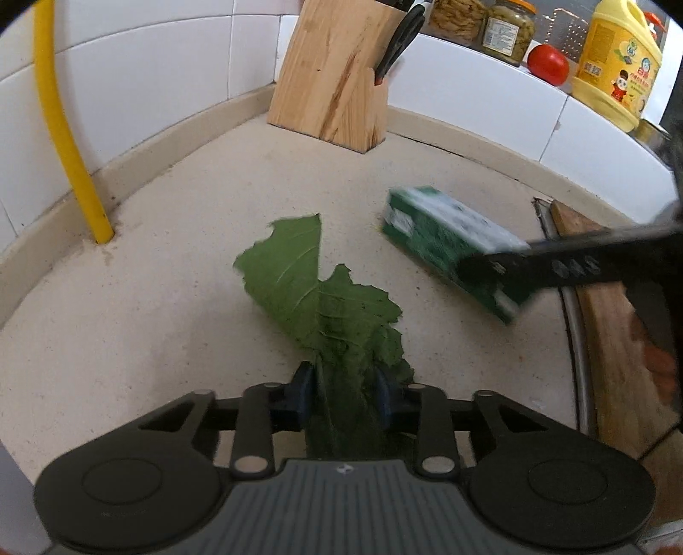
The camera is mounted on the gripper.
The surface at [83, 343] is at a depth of 0.158 meters.
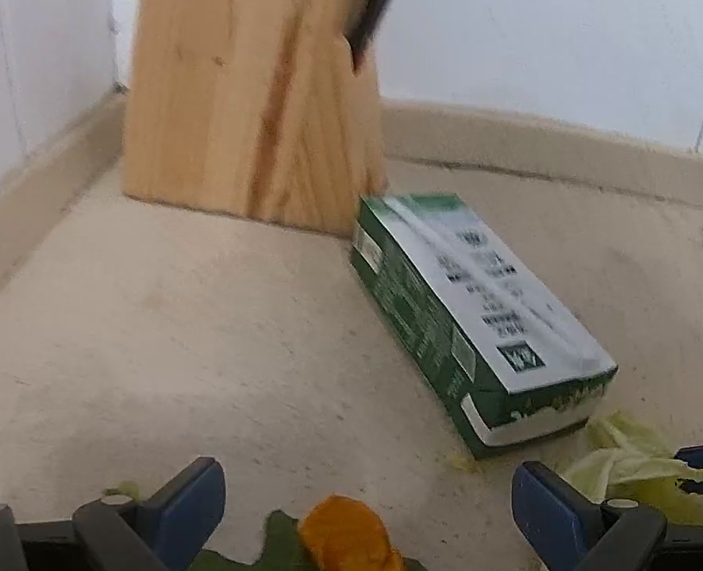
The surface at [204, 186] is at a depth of 0.333 meters.
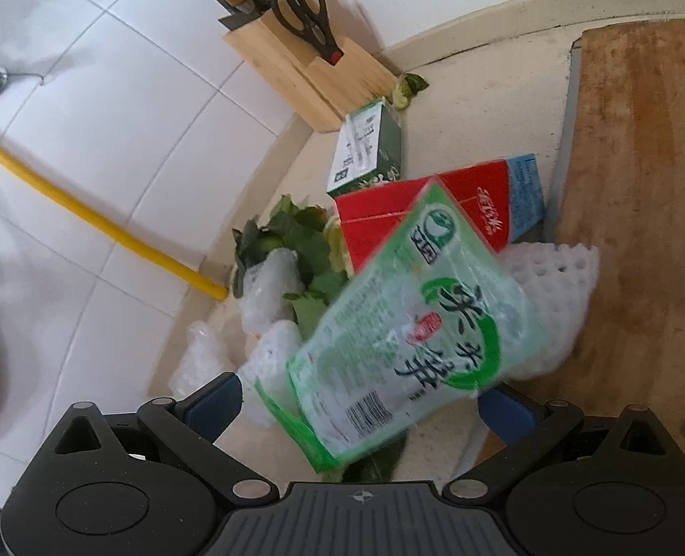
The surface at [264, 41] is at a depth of 0.362 meters.
